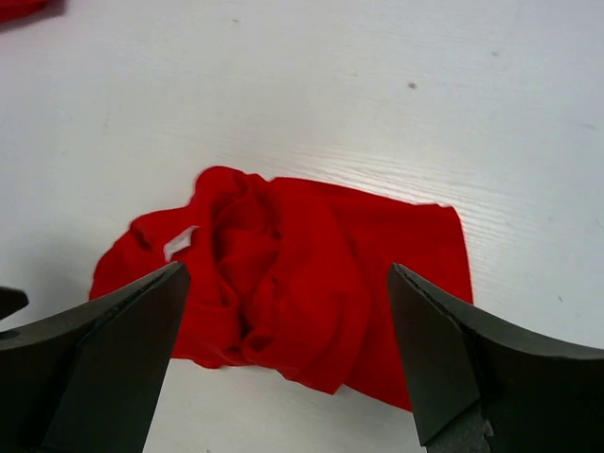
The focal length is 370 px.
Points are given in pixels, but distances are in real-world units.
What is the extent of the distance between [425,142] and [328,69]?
0.122 metres

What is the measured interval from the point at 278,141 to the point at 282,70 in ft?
0.251

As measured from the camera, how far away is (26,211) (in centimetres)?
45.6

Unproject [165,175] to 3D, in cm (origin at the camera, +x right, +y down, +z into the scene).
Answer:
(-14.9, -5.6, 40.4)

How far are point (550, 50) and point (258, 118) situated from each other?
0.266 metres

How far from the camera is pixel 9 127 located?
1.594ft

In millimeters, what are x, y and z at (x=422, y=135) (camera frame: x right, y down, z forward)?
(108, -81, 331)

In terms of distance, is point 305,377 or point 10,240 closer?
point 305,377

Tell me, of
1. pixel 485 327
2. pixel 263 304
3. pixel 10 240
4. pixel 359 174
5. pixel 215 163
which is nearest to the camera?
pixel 485 327

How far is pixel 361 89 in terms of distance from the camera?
1.161 ft

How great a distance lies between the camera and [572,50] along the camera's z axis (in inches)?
12.07

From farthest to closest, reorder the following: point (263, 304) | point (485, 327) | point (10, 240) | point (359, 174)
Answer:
point (10, 240) > point (359, 174) > point (263, 304) > point (485, 327)

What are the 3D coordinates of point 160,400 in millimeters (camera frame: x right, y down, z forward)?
(-142, 175, 366)

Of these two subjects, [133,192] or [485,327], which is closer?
[485,327]

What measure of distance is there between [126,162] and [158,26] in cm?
16.8

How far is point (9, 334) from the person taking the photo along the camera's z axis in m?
0.077

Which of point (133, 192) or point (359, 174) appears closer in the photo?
point (359, 174)

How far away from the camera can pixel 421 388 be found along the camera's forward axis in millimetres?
109

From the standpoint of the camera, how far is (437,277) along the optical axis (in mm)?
309

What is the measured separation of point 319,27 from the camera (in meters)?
0.377

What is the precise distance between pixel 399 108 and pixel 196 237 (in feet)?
0.710

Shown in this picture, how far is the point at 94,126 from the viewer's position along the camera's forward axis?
0.444m

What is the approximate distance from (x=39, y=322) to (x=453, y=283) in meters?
0.289
